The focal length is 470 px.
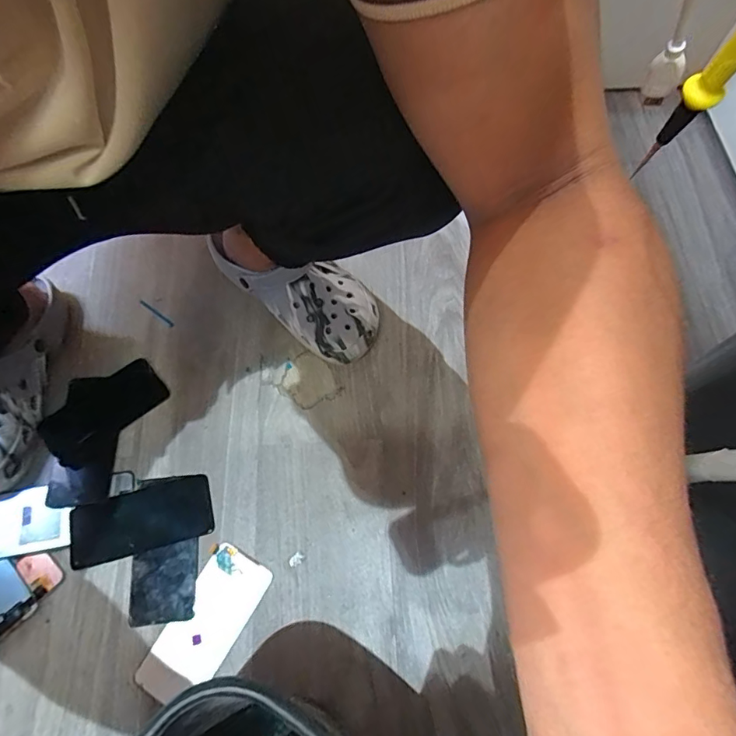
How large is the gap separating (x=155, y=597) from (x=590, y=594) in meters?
0.504

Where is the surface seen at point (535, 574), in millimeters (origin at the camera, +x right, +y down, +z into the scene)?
(57, 70, 159)

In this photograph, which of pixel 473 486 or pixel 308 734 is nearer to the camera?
pixel 308 734

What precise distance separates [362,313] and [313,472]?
0.206 metres

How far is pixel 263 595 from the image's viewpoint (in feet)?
1.686

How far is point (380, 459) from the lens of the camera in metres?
0.569

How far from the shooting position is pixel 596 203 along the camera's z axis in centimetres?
19.1

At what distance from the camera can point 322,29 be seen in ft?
1.260

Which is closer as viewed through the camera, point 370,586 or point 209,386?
point 370,586

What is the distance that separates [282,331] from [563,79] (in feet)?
1.607

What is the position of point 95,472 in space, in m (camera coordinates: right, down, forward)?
(-0.321, 0.123, 0.554)

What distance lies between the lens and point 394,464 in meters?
0.568

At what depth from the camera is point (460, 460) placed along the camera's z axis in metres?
0.570

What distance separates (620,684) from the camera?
5.14 inches

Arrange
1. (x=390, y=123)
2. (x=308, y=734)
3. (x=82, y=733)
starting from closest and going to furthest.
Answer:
(x=308, y=734) < (x=390, y=123) < (x=82, y=733)

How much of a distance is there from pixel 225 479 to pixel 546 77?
51.3 cm

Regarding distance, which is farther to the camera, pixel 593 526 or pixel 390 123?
pixel 390 123

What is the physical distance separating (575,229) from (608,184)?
1.05 inches

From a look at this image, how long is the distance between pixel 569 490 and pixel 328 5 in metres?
0.406

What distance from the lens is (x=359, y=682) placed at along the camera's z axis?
484mm

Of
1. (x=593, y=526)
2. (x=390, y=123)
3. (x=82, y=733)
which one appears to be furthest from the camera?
(x=82, y=733)

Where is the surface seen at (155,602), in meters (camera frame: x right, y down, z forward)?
(-0.230, 0.253, 0.508)

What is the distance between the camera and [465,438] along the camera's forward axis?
579mm
